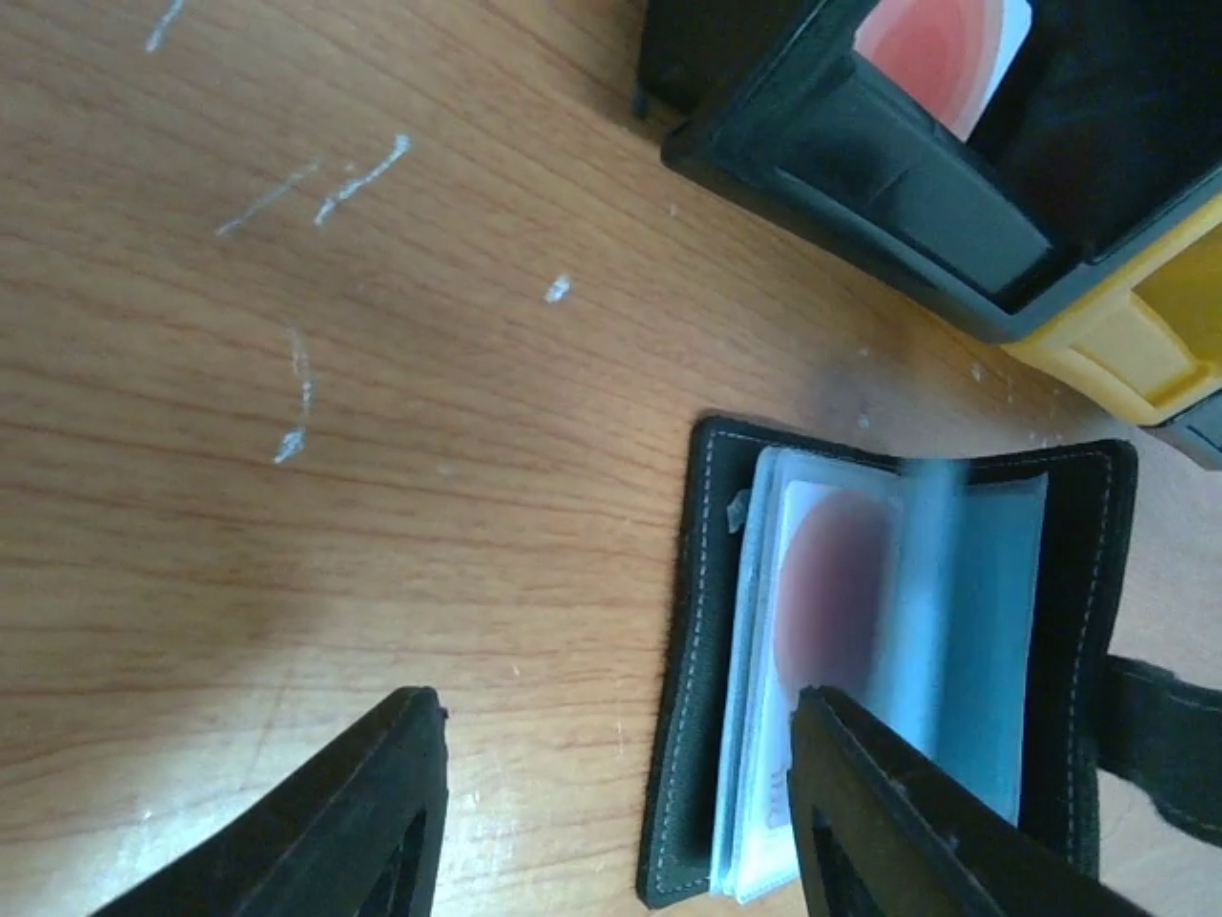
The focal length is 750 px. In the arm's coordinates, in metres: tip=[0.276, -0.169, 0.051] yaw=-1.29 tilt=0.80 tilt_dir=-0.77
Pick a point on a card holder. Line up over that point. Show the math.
Card holder: at (1093, 476)
Where the gripper would land: (455, 657)
Error right in the image ≈ 0.112 m
Error up in the image ≈ 0.027 m
Image right, in the arm's axes = (cos(yaw), sin(yaw)) = (cos(-1.29), sin(-1.29)) = (0.277, -0.961)
Image up, in the arm's axes = (-sin(yaw), cos(yaw)) = (0.961, 0.277)
Move = error right × image right + error up × image up = 0.112 × (0.277, -0.961) + 0.027 × (0.961, 0.277) = (0.057, -0.100) m
New position = tip + move = (0.276, -0.169) + (0.057, -0.100) = (0.333, -0.269) m
Length of the move = √(0.057² + (-0.100)²) = 0.115 m
Lined up to begin with (within 0.02 m)? 0.115 ≥ 0.02, so no
